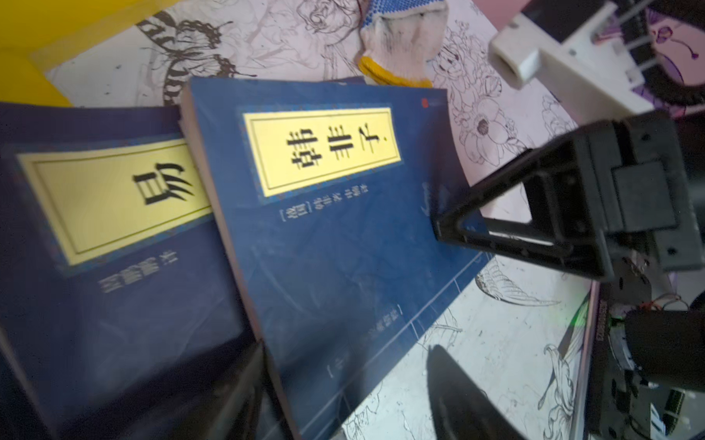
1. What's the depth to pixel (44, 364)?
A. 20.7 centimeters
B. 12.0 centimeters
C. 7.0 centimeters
C. 7.0 centimeters
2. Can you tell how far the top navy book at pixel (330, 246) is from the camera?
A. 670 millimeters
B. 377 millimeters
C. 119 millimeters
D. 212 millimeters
C. 119 millimeters
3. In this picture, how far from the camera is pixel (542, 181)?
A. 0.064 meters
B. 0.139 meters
B. 0.139 meters
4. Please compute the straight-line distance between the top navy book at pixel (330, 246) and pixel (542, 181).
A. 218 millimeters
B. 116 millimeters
B. 116 millimeters
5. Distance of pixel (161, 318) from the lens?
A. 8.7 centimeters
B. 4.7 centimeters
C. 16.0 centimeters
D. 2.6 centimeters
A. 8.7 centimeters
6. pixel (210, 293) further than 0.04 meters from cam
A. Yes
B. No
A. Yes
